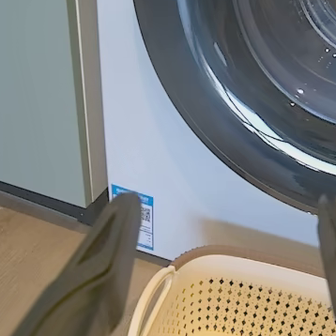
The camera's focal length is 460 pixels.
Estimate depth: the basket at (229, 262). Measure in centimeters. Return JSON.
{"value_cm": 57.9}
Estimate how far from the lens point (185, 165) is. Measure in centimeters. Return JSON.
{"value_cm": 59.5}
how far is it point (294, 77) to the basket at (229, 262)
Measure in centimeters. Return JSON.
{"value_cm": 24.4}
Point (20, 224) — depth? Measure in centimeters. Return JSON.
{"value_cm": 85.8}
